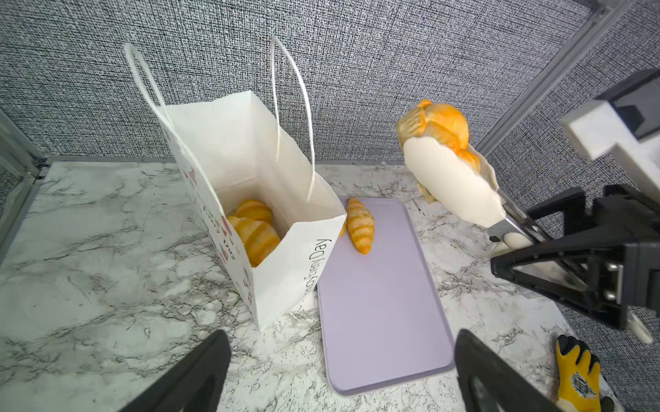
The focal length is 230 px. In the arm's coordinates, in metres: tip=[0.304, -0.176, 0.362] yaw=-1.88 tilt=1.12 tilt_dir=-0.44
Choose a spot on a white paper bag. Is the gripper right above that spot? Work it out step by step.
White paper bag: pixel (239, 158)
Going straight down, the gripper lands at: (279, 380)
Error right in the image ≈ -0.114 m
Error up in the image ≈ 0.271 m
Image right, in the arm's axes = (cos(yaw), sin(yaw)) = (cos(-1.88), sin(-1.88)) = (-0.304, -0.953)
Image up, in the arm's axes = (-sin(yaw), cos(yaw)) = (0.953, -0.304)
Move = error right · image right + error up · image up = -0.114 · (-0.304, -0.953) + 0.271 · (0.953, -0.304) = (0.293, 0.026) m
Goal = tip + move = (0.304, -0.176) + (0.293, 0.026) = (0.597, -0.150) m
Distance to move = √(0.293² + 0.026²) = 0.294 m
Lined up (within 0.02 m)? 0.294 ≥ 0.02, so no
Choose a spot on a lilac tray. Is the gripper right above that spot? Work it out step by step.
Lilac tray: pixel (388, 341)
Going straight down, the gripper lands at: (279, 380)
Error right in the image ≈ 0.196 m
Error up in the image ≈ 0.058 m
Image right, in the arm's axes = (cos(yaw), sin(yaw)) = (cos(-1.88), sin(-1.88)) = (-0.304, -0.953)
Image up, in the arm's axes = (-sin(yaw), cos(yaw)) = (0.953, -0.304)
Move = error right · image right + error up · image up = 0.196 · (-0.304, -0.953) + 0.058 · (0.953, -0.304) = (-0.004, -0.204) m
Goal = tip + move = (0.304, -0.176) + (-0.004, -0.204) = (0.300, -0.380) m
Distance to move = √((-0.004)² + (-0.204)²) = 0.204 m
Lined up (within 0.02 m)? 0.204 ≥ 0.02, so no
